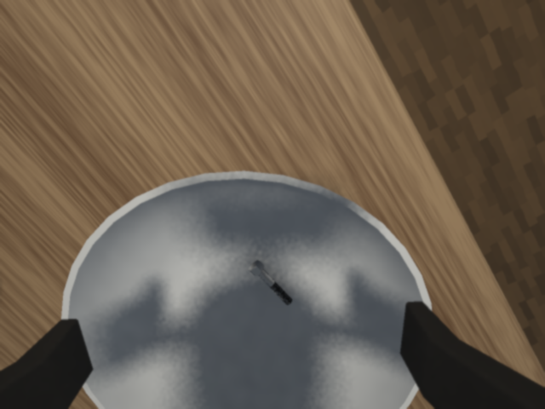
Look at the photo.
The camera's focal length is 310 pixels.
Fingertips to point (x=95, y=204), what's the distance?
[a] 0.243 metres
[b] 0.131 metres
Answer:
[b] 0.131 metres
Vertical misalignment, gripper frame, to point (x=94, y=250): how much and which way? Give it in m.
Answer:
Up 0.008 metres.
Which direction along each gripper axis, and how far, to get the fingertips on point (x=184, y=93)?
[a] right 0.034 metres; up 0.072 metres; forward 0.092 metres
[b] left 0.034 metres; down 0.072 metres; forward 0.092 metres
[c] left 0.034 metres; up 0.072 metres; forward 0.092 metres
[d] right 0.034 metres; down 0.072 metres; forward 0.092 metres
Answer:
[c] left 0.034 metres; up 0.072 metres; forward 0.092 metres
